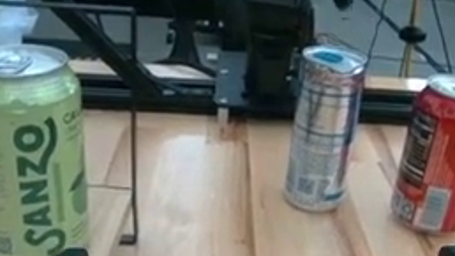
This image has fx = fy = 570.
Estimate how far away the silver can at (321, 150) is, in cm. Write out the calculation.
Physical span ≈ 13.9 cm
Edges: (314, 210), (335, 47)
Apparent span = √((335 - 314)² + (210 - 47)²) = 164 px
Distance = focal length · physical span / apparent span = 570 · 13.9 / 164 = 48.3 cm
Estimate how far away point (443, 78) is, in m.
0.457
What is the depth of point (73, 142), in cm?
32.3
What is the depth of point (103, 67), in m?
0.755
